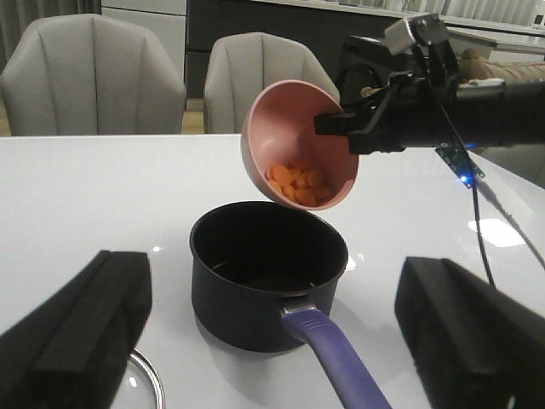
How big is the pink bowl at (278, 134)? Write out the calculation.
Actual span ≈ 13.2 cm
Opposite edges: (274, 83), (318, 209)
Span in pixels = √((318 - 274)² + (209 - 83)²) = 133 px
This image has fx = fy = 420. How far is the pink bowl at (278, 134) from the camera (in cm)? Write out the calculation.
Depth = focal length × actual span / span in pixels = 420 × 13.2 / 133 = 41.7 cm
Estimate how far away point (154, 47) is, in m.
1.268
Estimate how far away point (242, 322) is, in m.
0.398
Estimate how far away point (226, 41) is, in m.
1.362
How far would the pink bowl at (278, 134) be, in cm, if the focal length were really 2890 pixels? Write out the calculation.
Depth = focal length × actual span / span in pixels = 2890 × 13.2 / 133 = 286.8 cm
